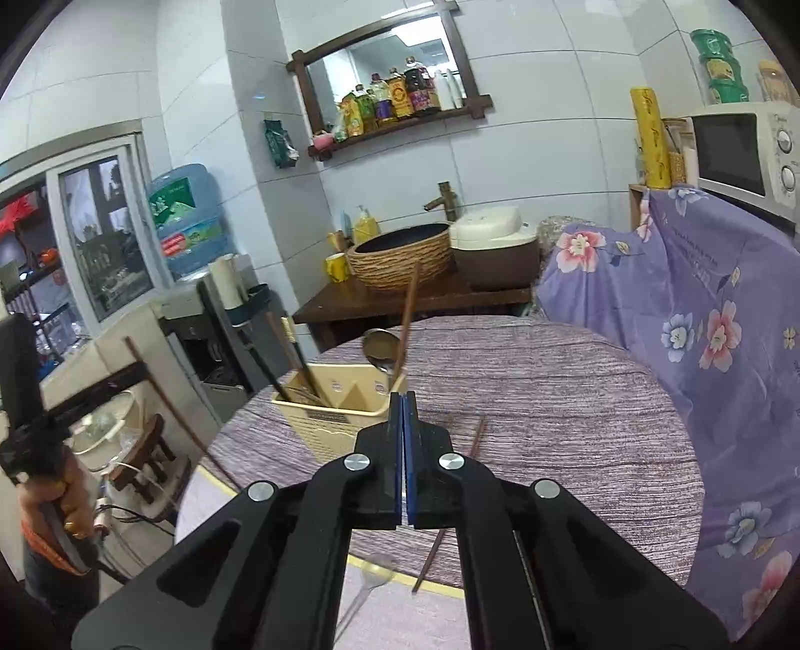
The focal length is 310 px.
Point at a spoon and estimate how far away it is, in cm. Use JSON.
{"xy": [381, 346], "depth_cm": 29.2}
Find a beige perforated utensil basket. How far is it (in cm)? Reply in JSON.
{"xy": [356, 391], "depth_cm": 34.5}
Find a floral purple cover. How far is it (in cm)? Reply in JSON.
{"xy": [662, 310], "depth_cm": 62.7}
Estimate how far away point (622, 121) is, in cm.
74.8
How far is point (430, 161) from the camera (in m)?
1.087
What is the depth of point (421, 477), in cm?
7.5
